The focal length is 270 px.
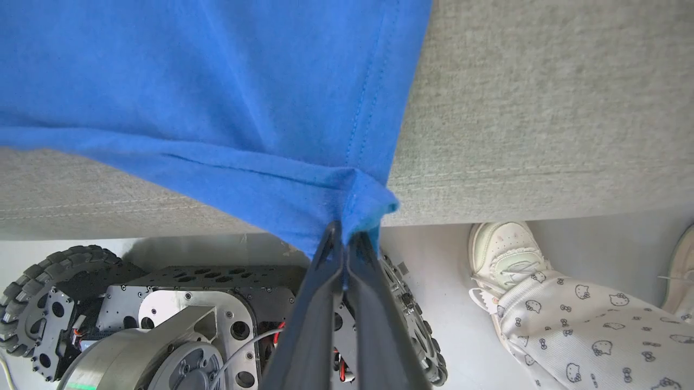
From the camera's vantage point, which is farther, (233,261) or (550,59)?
(233,261)

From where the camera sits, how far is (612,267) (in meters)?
0.403

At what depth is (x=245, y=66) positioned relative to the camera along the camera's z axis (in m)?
0.099

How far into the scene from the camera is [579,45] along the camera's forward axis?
95 mm

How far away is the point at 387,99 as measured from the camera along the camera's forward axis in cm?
10.0

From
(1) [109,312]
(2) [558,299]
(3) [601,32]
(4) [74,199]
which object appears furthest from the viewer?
(1) [109,312]

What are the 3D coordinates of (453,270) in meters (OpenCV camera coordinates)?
(0.188, 0.135, 0.464)

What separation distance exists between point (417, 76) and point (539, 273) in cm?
42.1

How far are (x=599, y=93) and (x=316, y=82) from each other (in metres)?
0.111

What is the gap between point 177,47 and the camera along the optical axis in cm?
10.1

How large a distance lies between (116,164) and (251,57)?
0.082 meters

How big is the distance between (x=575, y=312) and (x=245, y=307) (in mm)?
441

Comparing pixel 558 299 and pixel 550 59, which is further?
pixel 558 299

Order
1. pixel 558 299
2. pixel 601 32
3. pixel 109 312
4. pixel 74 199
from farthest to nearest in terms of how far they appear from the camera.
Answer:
pixel 109 312 > pixel 558 299 > pixel 74 199 > pixel 601 32

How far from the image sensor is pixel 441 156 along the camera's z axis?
0.118 metres

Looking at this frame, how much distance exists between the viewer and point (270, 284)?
0.399 metres

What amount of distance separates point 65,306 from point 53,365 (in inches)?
3.48

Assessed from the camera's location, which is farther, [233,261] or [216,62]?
[233,261]

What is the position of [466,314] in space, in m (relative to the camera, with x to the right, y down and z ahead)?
(0.214, 0.215, 0.468)

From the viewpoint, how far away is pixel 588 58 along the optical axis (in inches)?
3.77

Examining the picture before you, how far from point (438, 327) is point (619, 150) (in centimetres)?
45.9

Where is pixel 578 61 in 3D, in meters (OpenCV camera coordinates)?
(0.088, -0.050, 0.097)

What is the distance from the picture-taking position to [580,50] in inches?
3.75
